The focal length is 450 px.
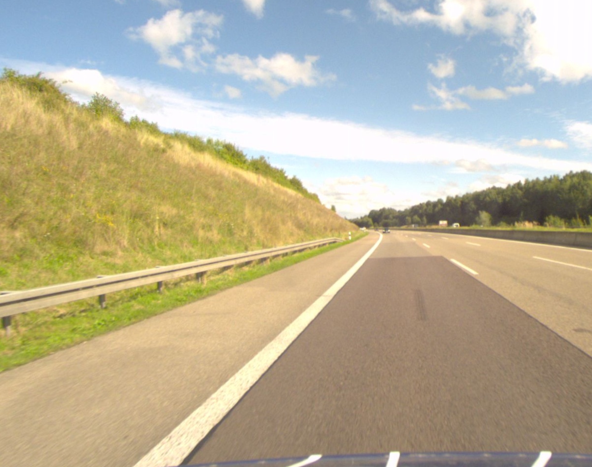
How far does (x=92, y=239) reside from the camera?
15.0 metres

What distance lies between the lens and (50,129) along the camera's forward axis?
23412 mm

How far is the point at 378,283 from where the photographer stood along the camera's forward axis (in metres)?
12.5

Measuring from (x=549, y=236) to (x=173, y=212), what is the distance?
24105mm

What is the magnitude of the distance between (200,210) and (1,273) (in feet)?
52.1

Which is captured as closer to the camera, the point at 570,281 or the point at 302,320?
the point at 302,320

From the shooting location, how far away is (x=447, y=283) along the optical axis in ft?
38.1

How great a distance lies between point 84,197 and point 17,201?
374 cm

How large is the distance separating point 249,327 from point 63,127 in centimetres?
1997

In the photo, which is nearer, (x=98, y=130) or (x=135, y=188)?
(x=135, y=188)

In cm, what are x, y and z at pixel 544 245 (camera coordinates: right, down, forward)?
(1541, 79, 2498)

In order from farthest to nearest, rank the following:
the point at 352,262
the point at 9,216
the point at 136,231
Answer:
the point at 352,262 > the point at 136,231 > the point at 9,216

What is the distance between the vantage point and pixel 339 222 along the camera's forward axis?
69343mm

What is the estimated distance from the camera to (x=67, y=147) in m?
23.5

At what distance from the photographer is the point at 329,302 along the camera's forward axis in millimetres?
10026

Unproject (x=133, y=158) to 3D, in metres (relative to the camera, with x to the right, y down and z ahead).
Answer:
(-8.95, -4.43, 28.87)

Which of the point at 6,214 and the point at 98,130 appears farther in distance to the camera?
the point at 98,130

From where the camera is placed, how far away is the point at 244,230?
93.1 feet

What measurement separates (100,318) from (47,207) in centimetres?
797

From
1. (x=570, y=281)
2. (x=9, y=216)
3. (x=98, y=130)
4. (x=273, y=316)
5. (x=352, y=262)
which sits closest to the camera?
(x=273, y=316)

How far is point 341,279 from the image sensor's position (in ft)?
46.3

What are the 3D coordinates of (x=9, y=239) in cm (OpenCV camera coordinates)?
(-657, 15, 1255)

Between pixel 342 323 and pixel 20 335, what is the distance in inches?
220
